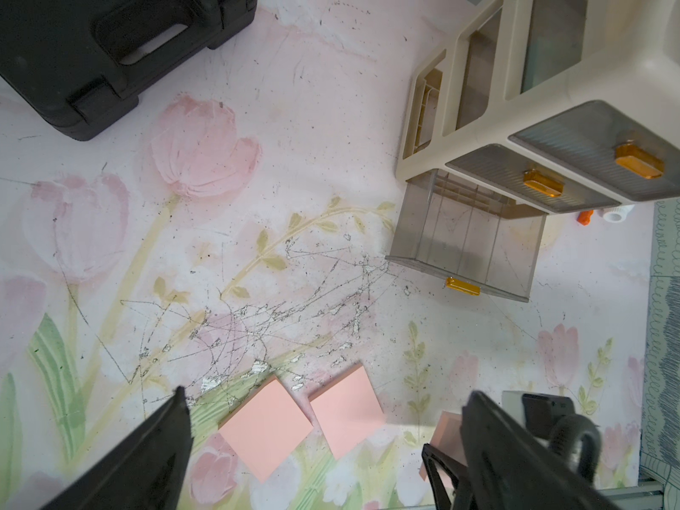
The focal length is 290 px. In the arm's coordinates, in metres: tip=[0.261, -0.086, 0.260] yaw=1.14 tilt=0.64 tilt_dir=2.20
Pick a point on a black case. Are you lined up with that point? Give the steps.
Black case: at (57, 46)
Going straight down, the gripper lands at: (255, 312)
Error right in the image ≈ -0.160 m
Error up in the image ≈ 0.208 m
Image right, in the arm's axes = (cos(yaw), sin(yaw)) = (cos(1.14), sin(1.14)) = (0.418, 0.909)
Image up, in the arm's axes = (-sin(yaw), cos(yaw)) = (-0.909, 0.418)
Move = error right * image right + error up * image up = -0.160 * (0.418, 0.909) + 0.208 * (-0.909, 0.418) = (-0.256, -0.058) m
Target = tip + move = (0.261, -0.086) + (-0.256, -0.058) = (0.005, -0.144) m
Distance to move = sqrt((-0.256)^2 + (-0.058)^2) = 0.262 m
Lined up (within 0.02 m)? 0.262 >= 0.02, so no
